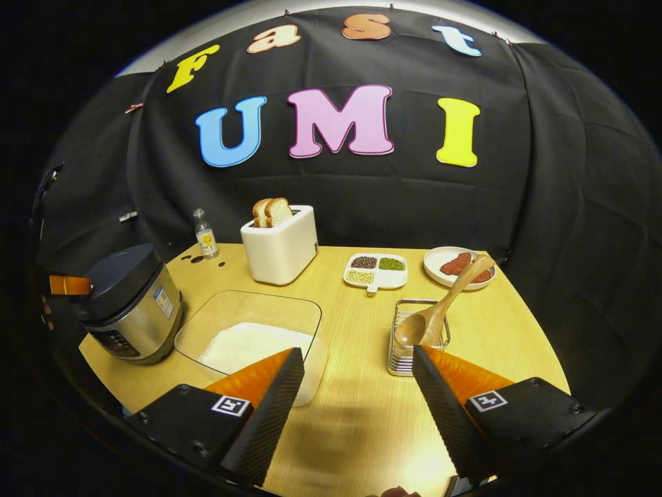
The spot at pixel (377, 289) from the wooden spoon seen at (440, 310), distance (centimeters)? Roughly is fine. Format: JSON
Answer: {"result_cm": 24}
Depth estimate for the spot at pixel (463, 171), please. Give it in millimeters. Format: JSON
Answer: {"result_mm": 659}
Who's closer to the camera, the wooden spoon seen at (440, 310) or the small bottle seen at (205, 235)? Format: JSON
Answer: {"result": "wooden spoon"}
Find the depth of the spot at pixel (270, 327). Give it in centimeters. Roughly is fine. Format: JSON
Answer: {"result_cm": 37}
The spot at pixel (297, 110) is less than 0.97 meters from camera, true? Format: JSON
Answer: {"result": true}
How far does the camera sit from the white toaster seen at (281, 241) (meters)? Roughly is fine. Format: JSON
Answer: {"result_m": 0.49}
